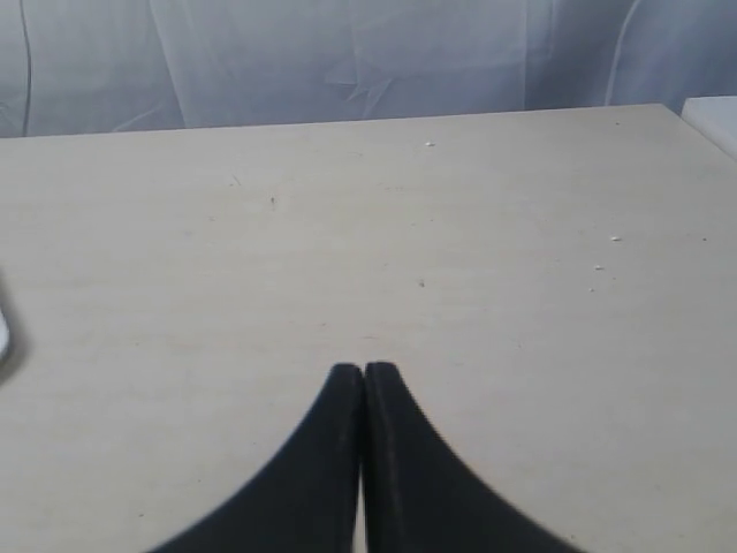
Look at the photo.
Checking: how far is the spot at <253, 429> from my camera right now?
A. 326 mm B. 205 mm C. 519 mm D. 129 mm
-> A
Checking: how far is the spot at <450, 464> from my camera right now?
A. 37 mm B. 17 mm C. 79 mm D. 8 mm
-> C
Checking: how far is the spot at <454, 410> from my camera right now?
A. 580 mm B. 329 mm C. 187 mm D. 106 mm
-> B
